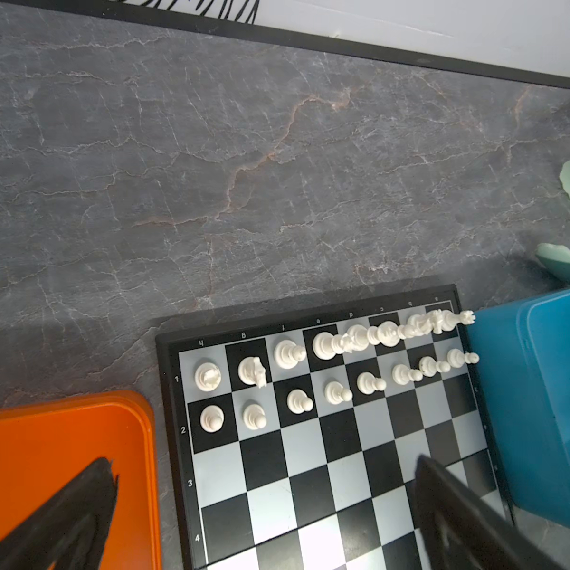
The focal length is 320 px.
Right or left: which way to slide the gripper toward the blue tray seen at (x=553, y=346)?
Right
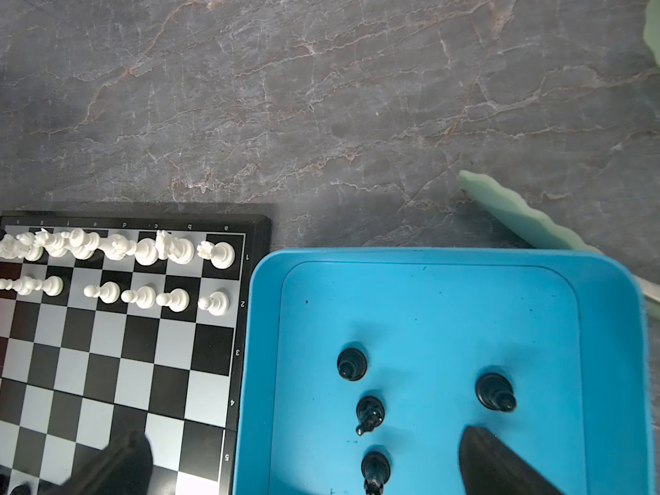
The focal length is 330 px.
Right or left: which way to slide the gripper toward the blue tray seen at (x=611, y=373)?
Right
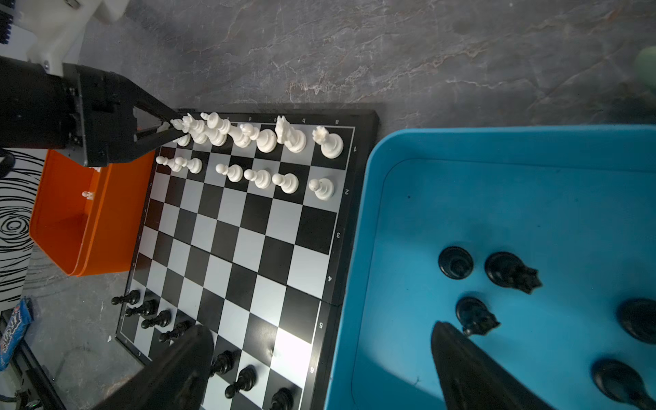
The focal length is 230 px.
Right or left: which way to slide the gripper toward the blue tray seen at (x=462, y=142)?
Right
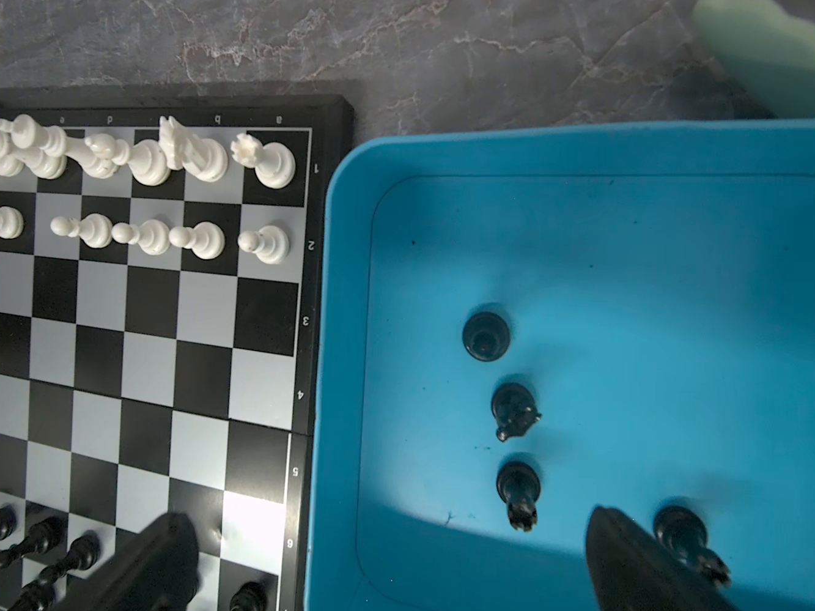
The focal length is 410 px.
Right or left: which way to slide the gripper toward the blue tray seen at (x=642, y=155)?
Right
